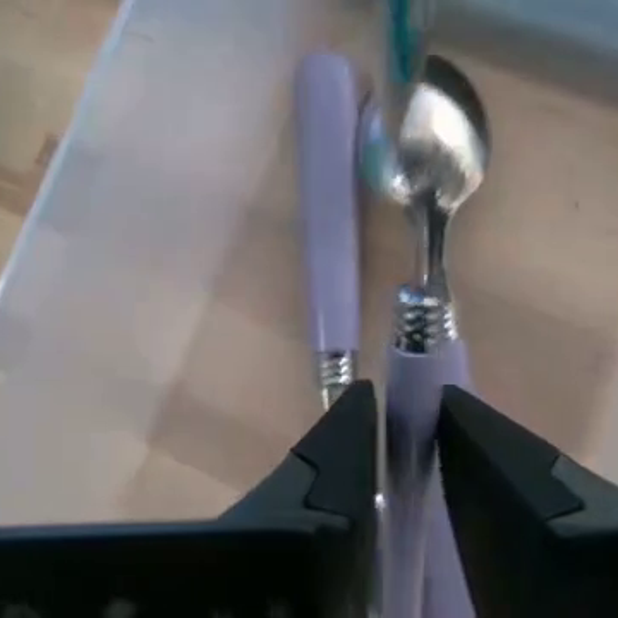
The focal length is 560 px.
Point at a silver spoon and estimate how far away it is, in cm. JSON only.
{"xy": [430, 174], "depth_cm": 13.1}
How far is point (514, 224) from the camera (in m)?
0.151
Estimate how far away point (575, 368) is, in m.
0.146
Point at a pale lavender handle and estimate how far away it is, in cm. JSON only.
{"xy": [327, 91], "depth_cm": 15.8}
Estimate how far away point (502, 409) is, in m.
0.147
